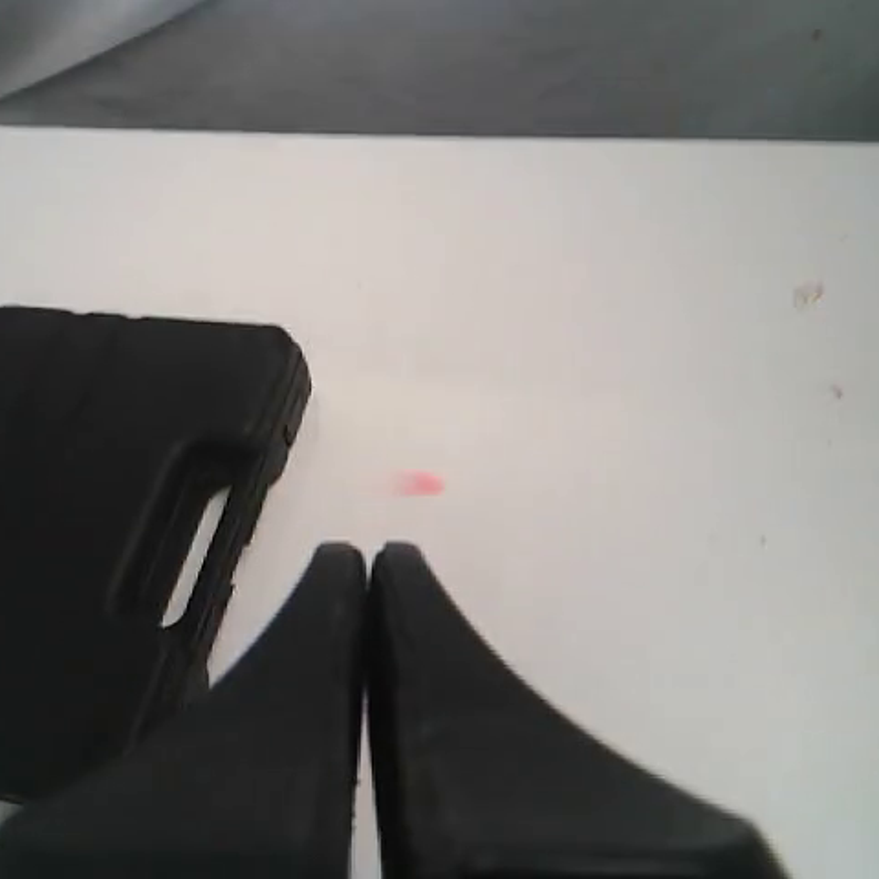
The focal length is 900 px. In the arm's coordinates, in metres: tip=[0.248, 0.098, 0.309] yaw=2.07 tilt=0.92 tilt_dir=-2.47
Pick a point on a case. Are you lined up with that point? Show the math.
Case: pixel (48, 531)
Going straight down, the gripper lands at: (511, 866)
Offset right in the picture: about -0.228 m
Offset up in the picture: about 0.158 m
Picture right, in the arm's axes = (cos(yaw), sin(yaw)) = (cos(2.07), sin(2.07)) = (-0.479, 0.878)
Picture up, in the arm's axes = (-sin(yaw), cos(yaw)) = (-0.878, -0.479)
Move = offset right * picture right + offset up * picture up = -0.228 * (-0.479, 0.878) + 0.158 * (-0.878, -0.479) = (-0.030, -0.276) m
Goal = tip + move = (0.248, 0.098) + (-0.030, -0.276) = (0.218, -0.178) m
Length of the move = sqrt((-0.030)^2 + (-0.276)^2) = 0.278 m
Lined up (within 0.02 m)? 0.278 >= 0.02, so no
